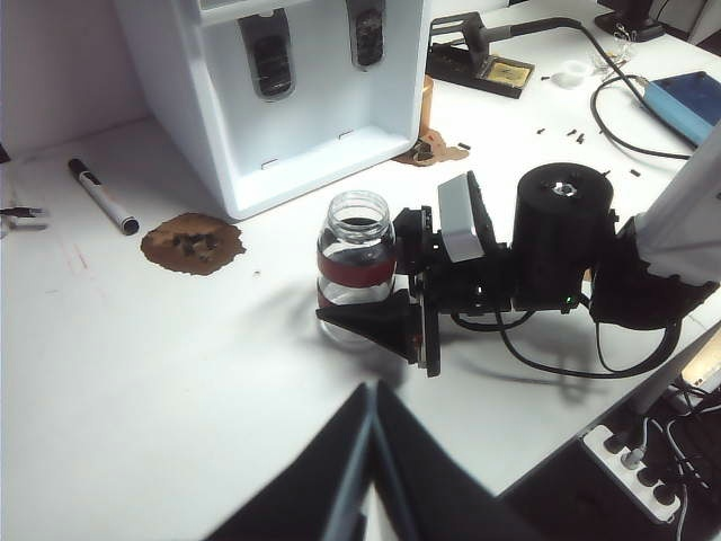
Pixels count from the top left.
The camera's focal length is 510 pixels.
What's the extra depth of the surface at (347,35) beyond the bottle at pixel (356,265)? [millimetres]

Close to 151 millimeters.

Distance from camera to the surface at (86,293): does it exceed 400 millimeters?

yes

Measure the straight-line distance from the bottle at pixel (356,265) to the surface at (86,293). [millimetres]

Estimated: 292 millimeters.

